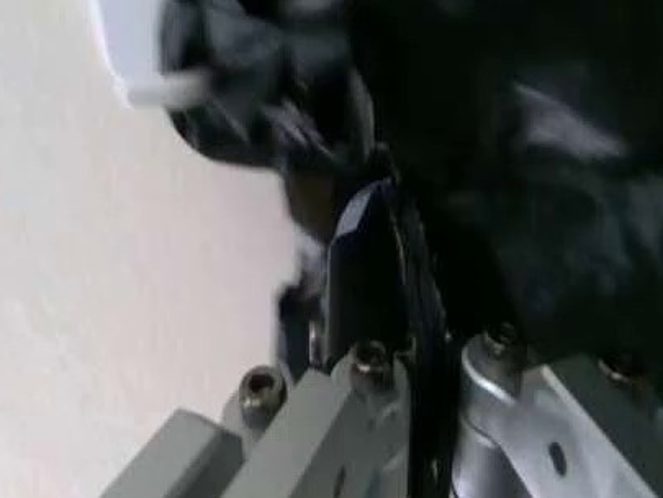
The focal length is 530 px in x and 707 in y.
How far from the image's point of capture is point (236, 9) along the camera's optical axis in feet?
0.44

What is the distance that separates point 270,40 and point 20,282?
0.21 metres

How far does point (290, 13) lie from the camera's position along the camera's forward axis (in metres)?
0.13

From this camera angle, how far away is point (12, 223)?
248 mm

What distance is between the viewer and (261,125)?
0.14 meters

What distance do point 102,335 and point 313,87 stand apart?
20.4cm

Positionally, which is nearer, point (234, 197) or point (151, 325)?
point (234, 197)

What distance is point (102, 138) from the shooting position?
0.677 feet

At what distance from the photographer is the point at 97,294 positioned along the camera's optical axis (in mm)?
266

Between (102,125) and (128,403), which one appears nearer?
(102,125)

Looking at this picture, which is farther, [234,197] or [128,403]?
[128,403]

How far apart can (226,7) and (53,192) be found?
0.14m

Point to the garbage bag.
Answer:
[608, 59]

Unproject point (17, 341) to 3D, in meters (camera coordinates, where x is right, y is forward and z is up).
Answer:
(-0.179, 0.309, -0.039)

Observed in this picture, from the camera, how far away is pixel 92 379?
0.32m

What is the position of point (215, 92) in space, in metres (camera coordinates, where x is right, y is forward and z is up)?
(-0.029, 0.134, 0.030)

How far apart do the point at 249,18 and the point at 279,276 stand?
0.355ft

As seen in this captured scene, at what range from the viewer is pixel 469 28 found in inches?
5.24
